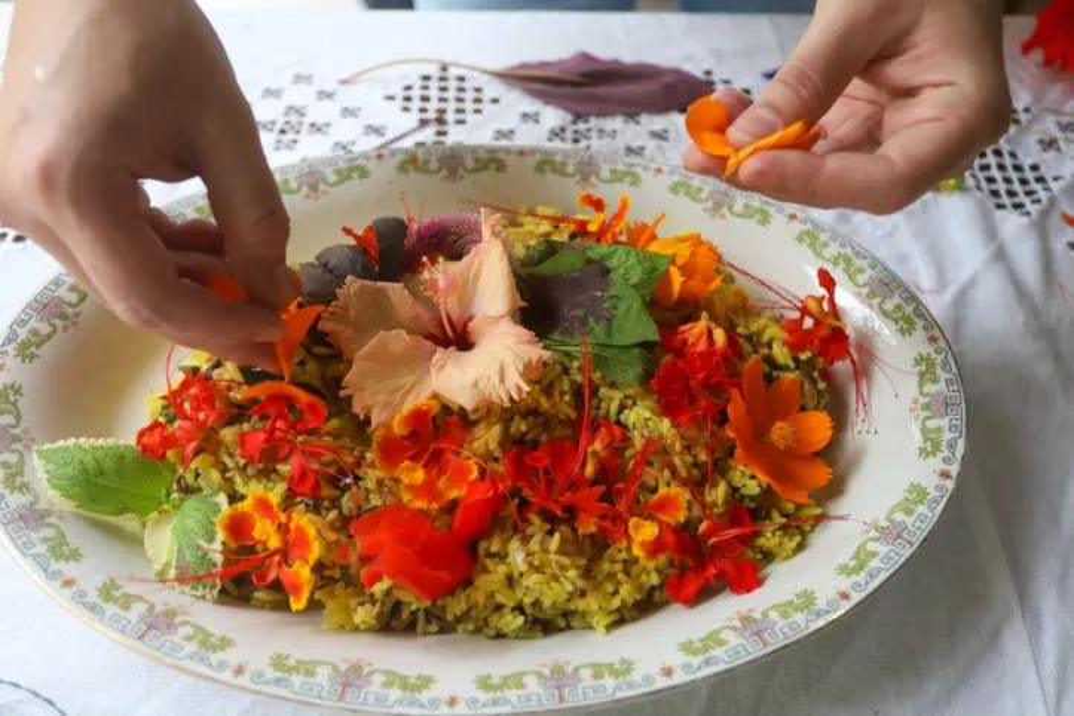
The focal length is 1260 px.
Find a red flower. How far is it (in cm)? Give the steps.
Location: (425, 544)
Endpoints: (361, 572), (501, 505)
Apparent size = sqrt((501 - 361)^2 + (572 - 505)^2) = 155 px
Actual size: about 5.4 cm
Distance from the camera = focal length * actual size / apparent size = 1260 * 5.4 / 155 = 43.9 cm
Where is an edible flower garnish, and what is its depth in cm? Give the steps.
Location: (437, 336)
Endpoints: (345, 357), (520, 303)
Apparent size = sqrt((520 - 345)^2 + (357 - 303)^2) = 183 px
Actual size: about 6.9 cm
Distance from the camera = focal length * actual size / apparent size = 1260 * 6.9 / 183 = 47.5 cm
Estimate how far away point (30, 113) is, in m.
0.359
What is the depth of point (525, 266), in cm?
50.7
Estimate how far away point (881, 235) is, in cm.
63.4
